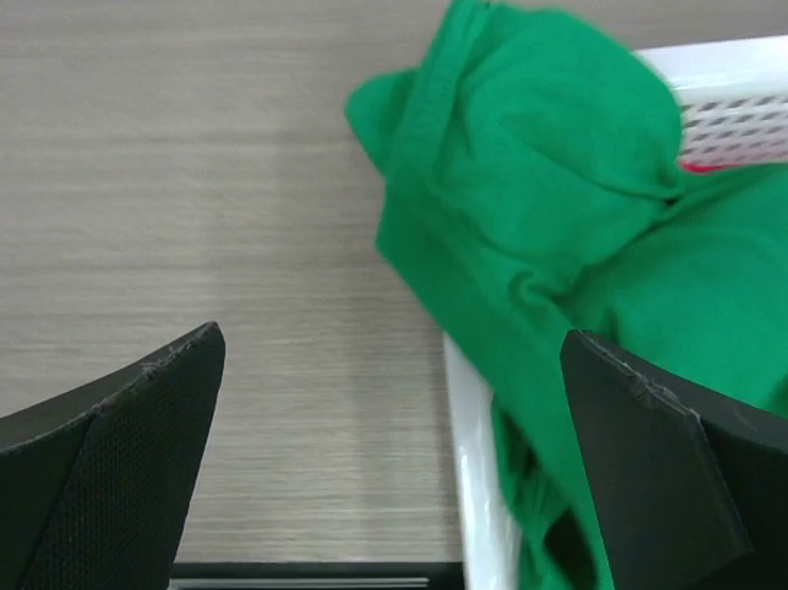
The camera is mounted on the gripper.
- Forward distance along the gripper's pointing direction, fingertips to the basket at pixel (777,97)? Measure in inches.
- 3.9 inches
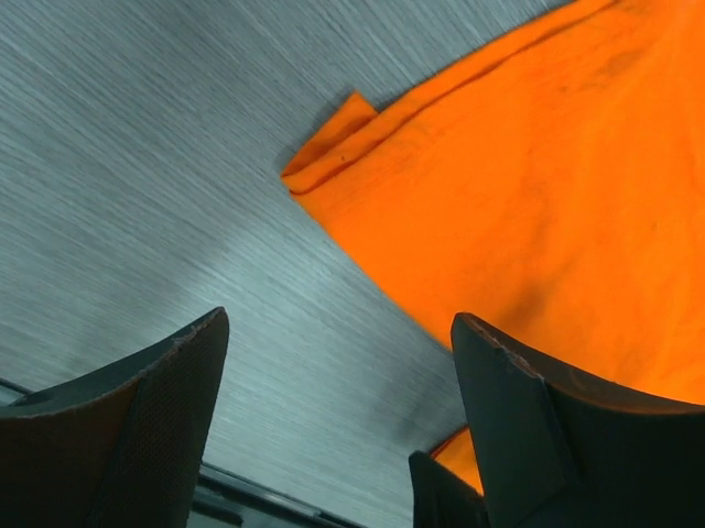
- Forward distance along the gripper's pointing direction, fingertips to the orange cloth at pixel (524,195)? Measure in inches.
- 4.9 inches
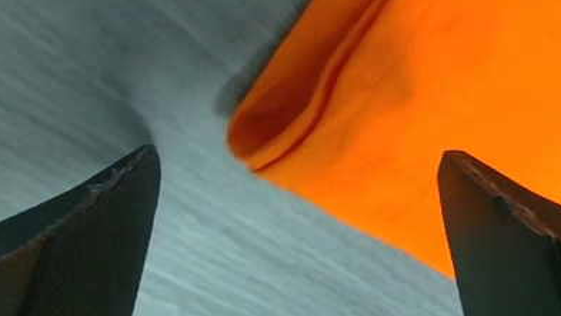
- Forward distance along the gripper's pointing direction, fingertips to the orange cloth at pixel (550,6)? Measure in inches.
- 2.0 inches
